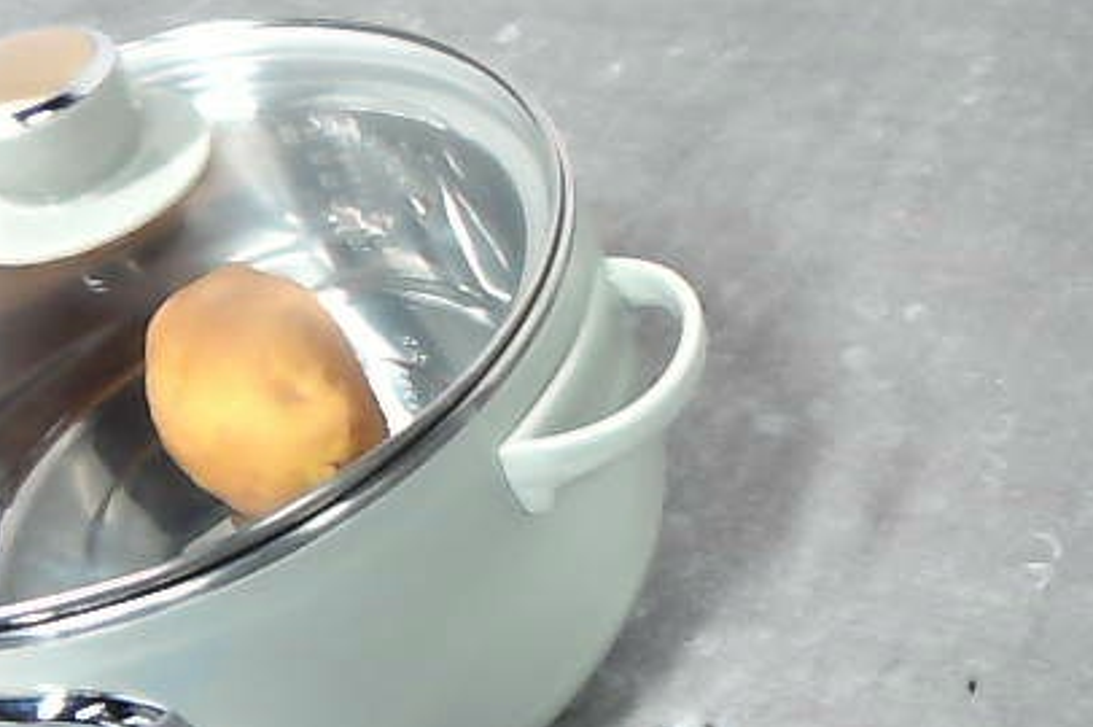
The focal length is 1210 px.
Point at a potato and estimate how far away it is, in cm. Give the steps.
Location: (265, 407)
Opposite edges: (163, 438), (340, 332)
Apparent size = √((340 - 163)² + (438 - 332)²) = 206 px
Physical size ≈ 6.0 cm
Depth = focal length × physical size / apparent size = 1210 × 6.0 / 206 = 35.2 cm
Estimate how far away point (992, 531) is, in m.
0.395
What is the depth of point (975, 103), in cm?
54.4
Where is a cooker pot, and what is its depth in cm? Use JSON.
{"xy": [98, 671], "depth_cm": 26.4}
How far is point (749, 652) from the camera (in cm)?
38.2
